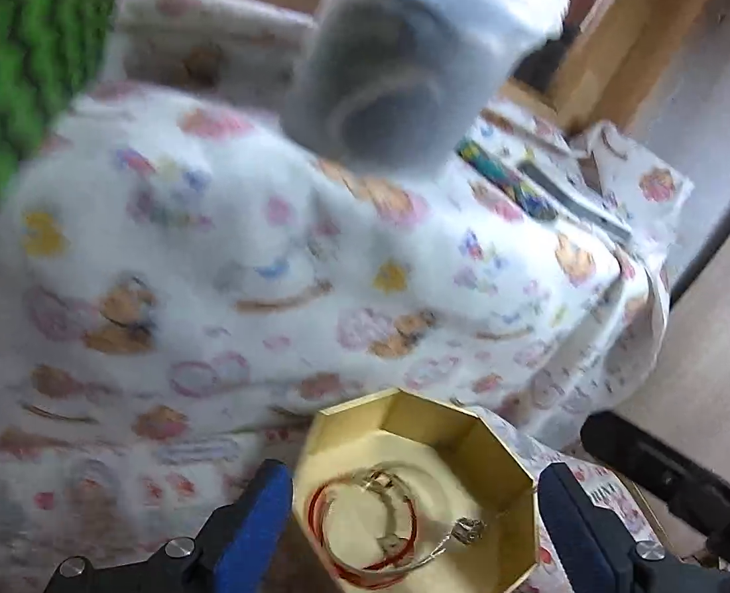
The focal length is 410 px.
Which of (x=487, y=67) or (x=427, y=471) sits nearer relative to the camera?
(x=487, y=67)

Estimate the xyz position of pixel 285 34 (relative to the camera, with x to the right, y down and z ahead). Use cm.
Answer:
(-4.5, -14.0, 18.1)

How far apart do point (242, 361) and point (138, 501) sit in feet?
0.28

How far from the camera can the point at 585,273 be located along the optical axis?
0.21 m

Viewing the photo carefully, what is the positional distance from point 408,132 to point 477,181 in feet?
0.24

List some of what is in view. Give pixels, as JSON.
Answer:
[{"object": "thin silvery bracelet", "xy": [468, 530]}, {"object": "red bangle", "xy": [347, 536]}]

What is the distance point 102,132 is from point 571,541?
7.07 inches

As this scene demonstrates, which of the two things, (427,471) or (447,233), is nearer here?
(447,233)

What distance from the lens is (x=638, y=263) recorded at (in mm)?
260

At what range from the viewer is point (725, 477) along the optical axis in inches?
8.58

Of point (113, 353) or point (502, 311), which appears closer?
point (113, 353)

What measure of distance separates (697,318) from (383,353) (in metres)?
0.28

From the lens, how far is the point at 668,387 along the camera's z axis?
28.3cm

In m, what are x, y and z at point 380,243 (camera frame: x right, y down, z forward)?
(0.006, -0.020, 0.152)

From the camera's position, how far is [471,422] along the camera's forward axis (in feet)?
0.71

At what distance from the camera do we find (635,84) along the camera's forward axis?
11.20 inches

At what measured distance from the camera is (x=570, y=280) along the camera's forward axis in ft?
0.69

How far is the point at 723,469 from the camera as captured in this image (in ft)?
0.73
